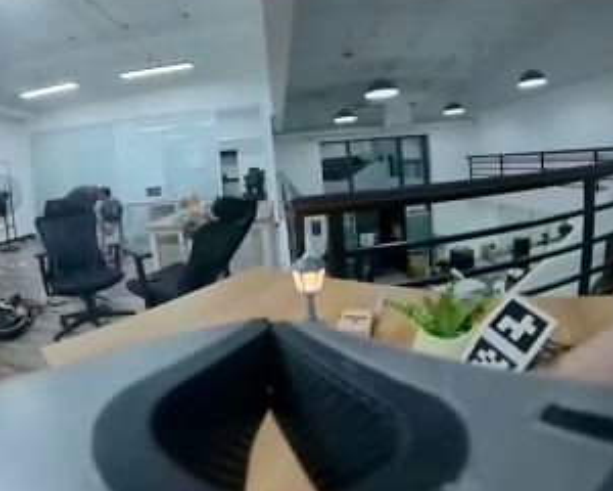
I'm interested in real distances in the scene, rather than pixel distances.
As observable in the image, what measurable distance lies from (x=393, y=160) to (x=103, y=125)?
6.126 metres

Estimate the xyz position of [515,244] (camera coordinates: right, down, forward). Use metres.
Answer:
(6.046, 0.215, 8.293)

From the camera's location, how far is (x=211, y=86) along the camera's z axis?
16.138 feet

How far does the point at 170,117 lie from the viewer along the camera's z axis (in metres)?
4.864

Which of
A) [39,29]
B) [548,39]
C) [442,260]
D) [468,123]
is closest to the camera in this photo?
[39,29]

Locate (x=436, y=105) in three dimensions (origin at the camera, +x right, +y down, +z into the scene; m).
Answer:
(3.092, -3.105, 6.423)

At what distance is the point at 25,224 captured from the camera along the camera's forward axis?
462.4 centimetres

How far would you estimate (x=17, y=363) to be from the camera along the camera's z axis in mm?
1701

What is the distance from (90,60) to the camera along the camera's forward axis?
4042 mm

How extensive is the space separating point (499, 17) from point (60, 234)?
21.416 ft

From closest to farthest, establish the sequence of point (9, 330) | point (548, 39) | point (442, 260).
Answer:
1. point (9, 330)
2. point (548, 39)
3. point (442, 260)

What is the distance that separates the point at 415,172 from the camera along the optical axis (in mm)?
6864

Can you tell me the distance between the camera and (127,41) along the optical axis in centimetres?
387.8

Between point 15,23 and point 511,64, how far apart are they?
8844 millimetres

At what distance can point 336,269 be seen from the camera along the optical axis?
1.262 meters

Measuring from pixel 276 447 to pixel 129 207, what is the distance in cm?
542.8

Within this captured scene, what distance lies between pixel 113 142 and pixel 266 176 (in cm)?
291.8

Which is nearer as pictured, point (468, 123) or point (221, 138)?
point (221, 138)

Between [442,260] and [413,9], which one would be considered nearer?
[413,9]

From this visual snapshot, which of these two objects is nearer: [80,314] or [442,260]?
[80,314]

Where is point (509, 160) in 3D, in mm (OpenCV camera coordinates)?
(4544, -1658, 6086)

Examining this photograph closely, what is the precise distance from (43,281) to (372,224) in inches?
323.53

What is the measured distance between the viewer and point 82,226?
221.3 cm
